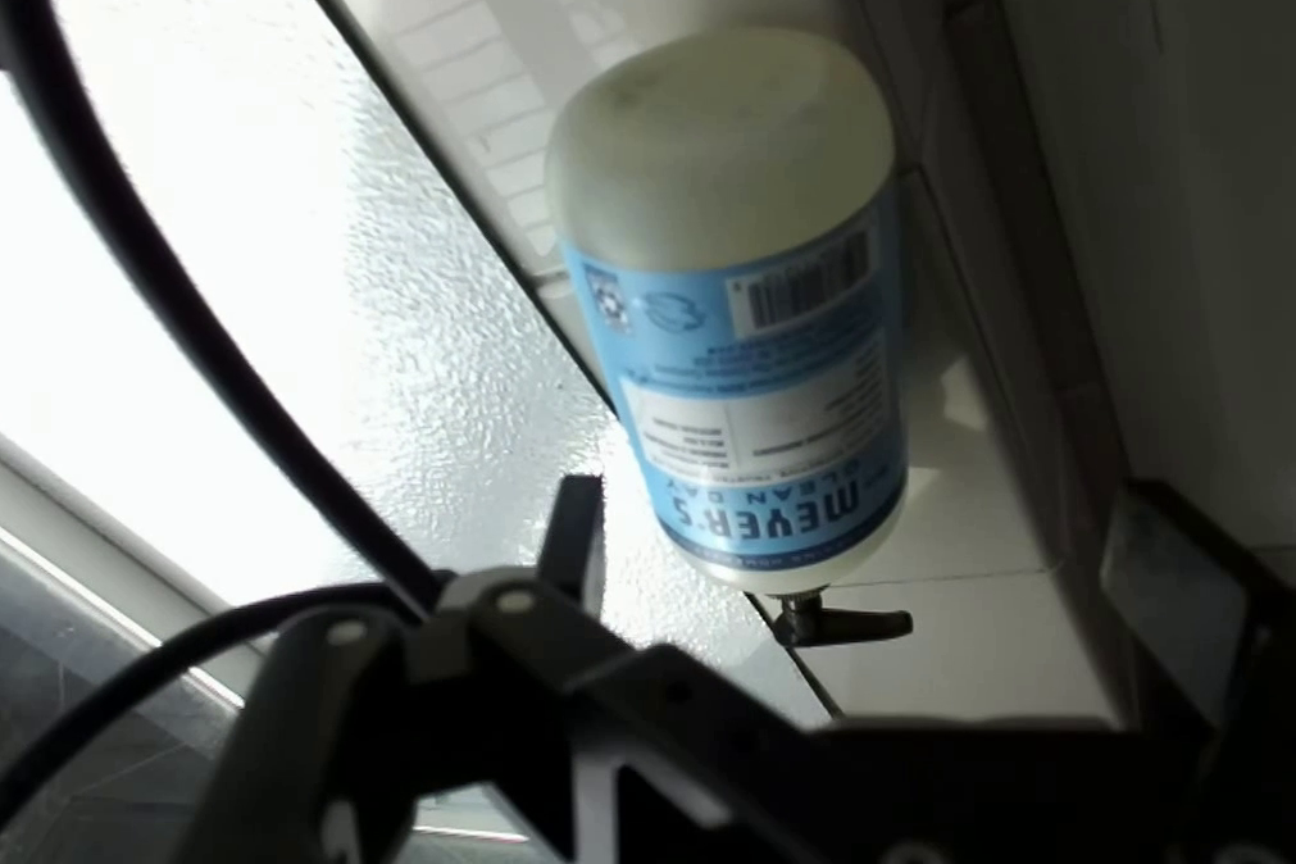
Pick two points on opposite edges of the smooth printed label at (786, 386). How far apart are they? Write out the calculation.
True size ≈ 5.8 cm
Edge pixels: (620, 417), (896, 367)
Apparent size = √((896 − 620)² + (417 − 367)²) = 280 px
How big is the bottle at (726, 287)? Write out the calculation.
True size ≈ 12.1 cm
Edge pixels: (712, 32), (744, 589)
Apparent size = √((744 − 712)² + (589 − 32)²) = 558 px
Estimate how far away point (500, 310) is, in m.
0.27
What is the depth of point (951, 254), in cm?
23.2
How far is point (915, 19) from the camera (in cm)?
23.4
